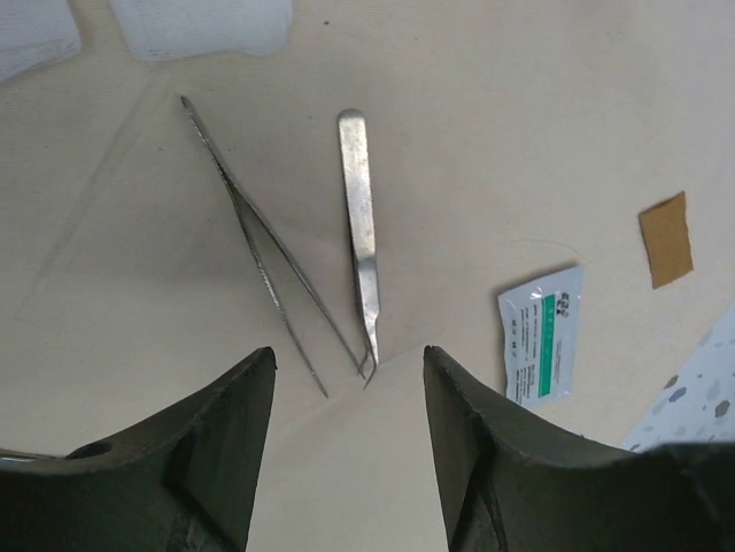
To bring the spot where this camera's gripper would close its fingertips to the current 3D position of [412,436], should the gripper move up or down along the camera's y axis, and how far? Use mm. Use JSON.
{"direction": "down", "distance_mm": 62}

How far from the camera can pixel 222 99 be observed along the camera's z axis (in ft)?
0.47

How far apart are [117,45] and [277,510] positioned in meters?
0.22

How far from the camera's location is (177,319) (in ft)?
0.56

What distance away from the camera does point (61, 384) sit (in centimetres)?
16.9

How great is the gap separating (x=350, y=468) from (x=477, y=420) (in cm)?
17.5

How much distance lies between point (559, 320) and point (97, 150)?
217mm

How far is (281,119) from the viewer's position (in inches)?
5.92

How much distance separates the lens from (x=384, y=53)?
5.93 inches

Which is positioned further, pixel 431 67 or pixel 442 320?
pixel 442 320

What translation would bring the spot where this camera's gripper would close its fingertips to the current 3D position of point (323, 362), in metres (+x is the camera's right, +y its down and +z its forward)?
(-0.015, 0.013, 0.055)

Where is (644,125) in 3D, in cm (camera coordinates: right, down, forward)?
(12.1, -6.9, 19.9)

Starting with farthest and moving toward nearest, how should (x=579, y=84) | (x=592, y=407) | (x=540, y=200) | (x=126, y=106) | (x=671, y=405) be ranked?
(x=671, y=405)
(x=592, y=407)
(x=540, y=200)
(x=579, y=84)
(x=126, y=106)

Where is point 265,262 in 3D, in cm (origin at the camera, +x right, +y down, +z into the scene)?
(-4.2, -0.7, 17.3)

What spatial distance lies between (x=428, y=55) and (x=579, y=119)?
74 mm

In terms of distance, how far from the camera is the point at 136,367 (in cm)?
17.6

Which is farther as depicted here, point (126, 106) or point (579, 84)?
point (579, 84)

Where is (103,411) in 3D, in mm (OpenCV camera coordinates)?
(-110, 53, 180)

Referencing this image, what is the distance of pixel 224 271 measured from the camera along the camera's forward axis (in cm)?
16.9

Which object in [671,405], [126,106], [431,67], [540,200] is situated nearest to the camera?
[126,106]

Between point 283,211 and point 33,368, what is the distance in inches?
4.28

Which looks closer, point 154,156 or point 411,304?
point 154,156

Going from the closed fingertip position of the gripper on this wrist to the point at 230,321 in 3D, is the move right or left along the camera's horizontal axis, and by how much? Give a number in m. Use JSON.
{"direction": "left", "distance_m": 0.050}

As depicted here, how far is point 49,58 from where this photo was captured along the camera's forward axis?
4.84 inches

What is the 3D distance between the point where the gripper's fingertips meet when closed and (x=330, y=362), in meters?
0.06

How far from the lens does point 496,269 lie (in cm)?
21.0

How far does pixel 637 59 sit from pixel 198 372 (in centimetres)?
22.3
